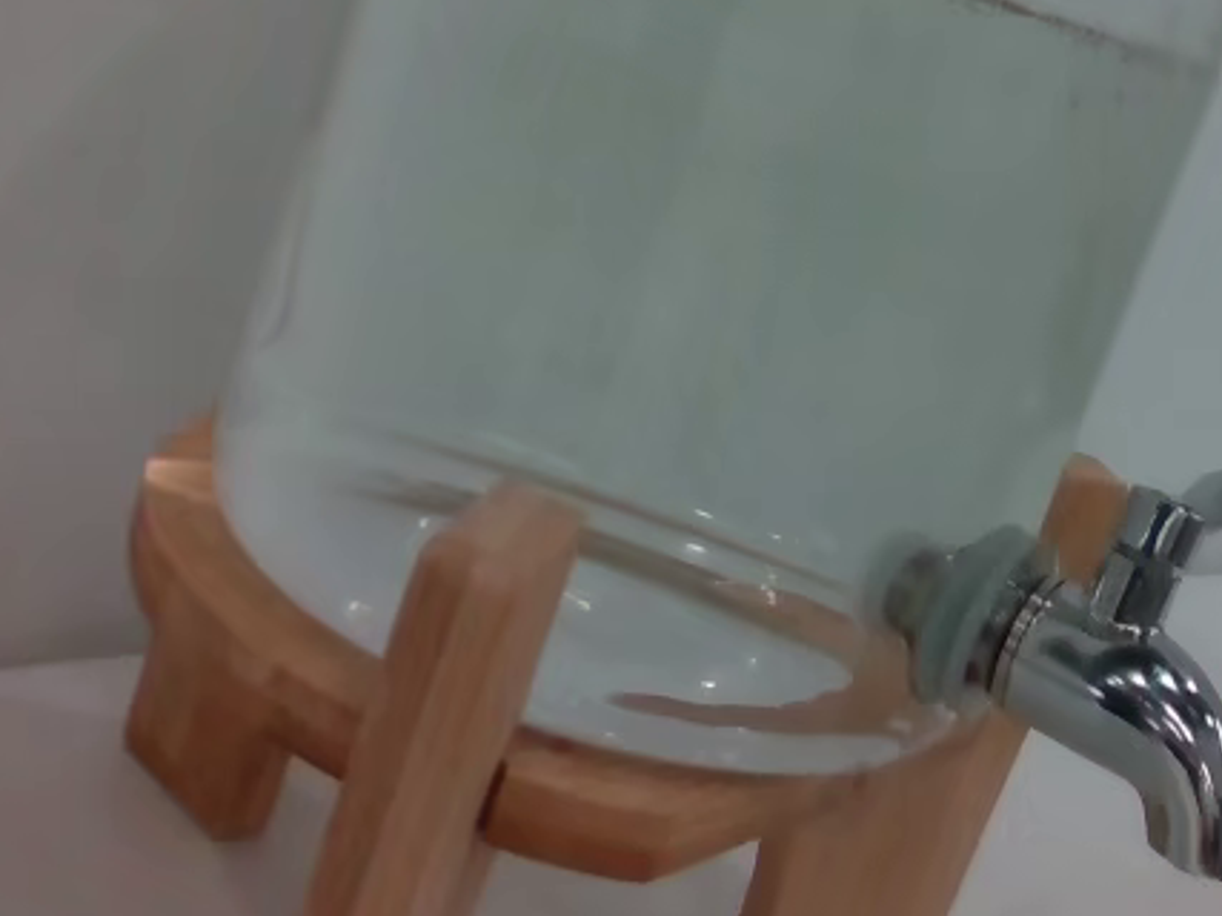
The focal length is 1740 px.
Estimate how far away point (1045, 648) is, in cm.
27.3
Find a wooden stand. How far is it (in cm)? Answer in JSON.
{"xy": [250, 688], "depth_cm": 25.4}
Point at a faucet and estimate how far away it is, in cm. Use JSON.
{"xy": [1077, 659], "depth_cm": 27.1}
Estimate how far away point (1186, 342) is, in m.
0.680
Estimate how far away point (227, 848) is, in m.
0.373
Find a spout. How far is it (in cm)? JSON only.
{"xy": [1134, 705], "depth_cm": 26.6}
